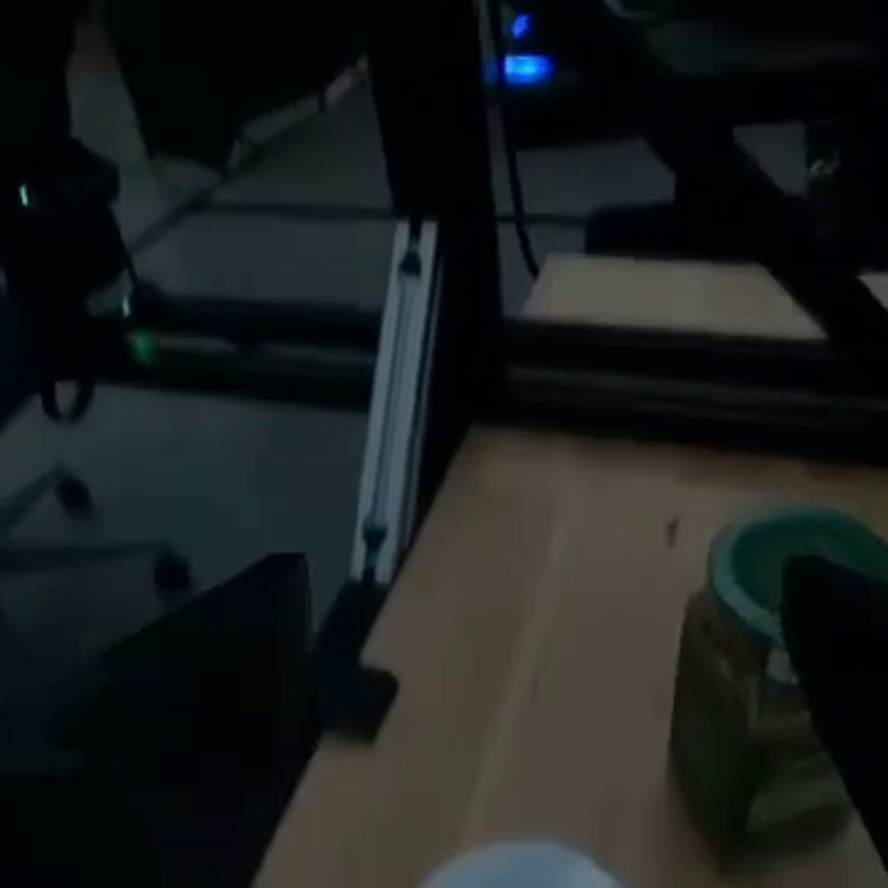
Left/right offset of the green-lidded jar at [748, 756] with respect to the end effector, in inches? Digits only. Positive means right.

2.1

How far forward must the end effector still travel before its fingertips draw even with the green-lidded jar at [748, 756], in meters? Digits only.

0.058

